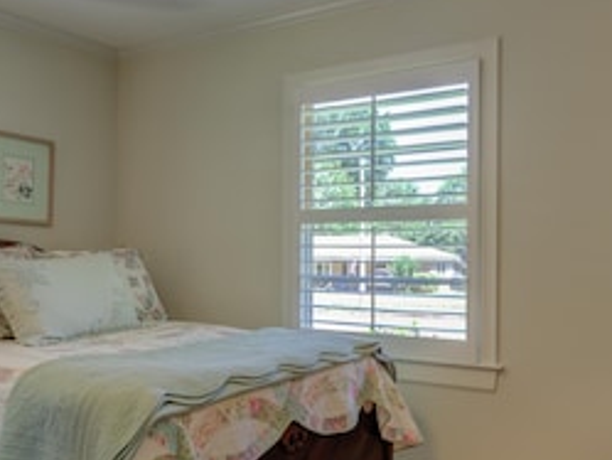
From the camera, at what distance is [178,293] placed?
3914mm

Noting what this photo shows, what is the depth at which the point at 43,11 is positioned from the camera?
358 cm

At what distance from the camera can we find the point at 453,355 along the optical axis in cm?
296

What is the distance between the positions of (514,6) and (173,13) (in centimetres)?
178

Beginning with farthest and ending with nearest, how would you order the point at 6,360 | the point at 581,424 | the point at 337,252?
the point at 337,252
the point at 581,424
the point at 6,360

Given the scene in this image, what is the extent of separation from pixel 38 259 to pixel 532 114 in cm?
231

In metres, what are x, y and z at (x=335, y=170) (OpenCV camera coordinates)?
(0.16, -0.29, 3.34)

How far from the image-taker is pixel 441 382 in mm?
2993

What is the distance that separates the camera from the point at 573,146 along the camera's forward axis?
2.73 metres

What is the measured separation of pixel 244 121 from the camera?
145 inches

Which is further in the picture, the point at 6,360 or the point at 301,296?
the point at 301,296

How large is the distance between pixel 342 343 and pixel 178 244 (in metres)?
1.57

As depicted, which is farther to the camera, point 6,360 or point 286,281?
point 286,281

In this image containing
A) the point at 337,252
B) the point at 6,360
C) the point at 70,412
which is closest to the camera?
the point at 70,412

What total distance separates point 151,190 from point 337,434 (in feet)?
7.16

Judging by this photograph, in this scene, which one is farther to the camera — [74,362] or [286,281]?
[286,281]

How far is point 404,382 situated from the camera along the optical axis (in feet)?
10.1

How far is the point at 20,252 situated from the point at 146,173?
3.33ft

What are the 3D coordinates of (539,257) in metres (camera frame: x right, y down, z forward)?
(1.02, 0.12, 2.78)

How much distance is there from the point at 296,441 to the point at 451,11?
2.06 meters

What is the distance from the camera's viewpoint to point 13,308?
2755 mm

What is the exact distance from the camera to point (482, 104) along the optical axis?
9.64 ft

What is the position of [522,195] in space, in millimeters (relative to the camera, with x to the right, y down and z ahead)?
(957, -143, 2840)
